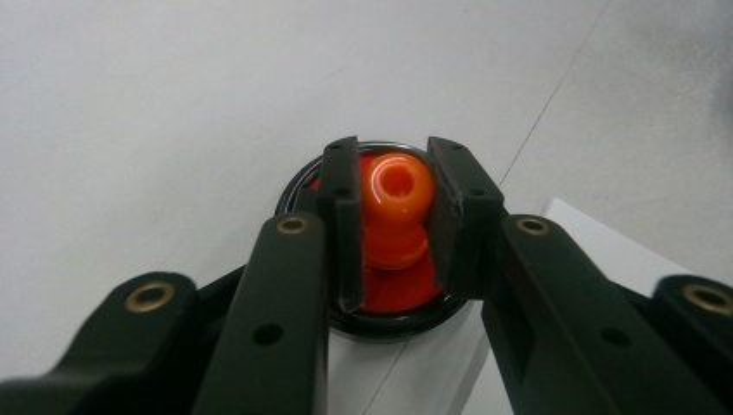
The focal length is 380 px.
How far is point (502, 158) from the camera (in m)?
0.150
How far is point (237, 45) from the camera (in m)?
0.177
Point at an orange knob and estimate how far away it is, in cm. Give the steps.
Location: (398, 191)
Edge pixels: (397, 154), (397, 268)
Apparent size = 268 - 154 = 114 px
True size ~ 3.1 cm
Depth = focal length * true size / apparent size = 380 * 3.1 / 114 = 10.3 cm
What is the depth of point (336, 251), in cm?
8.0
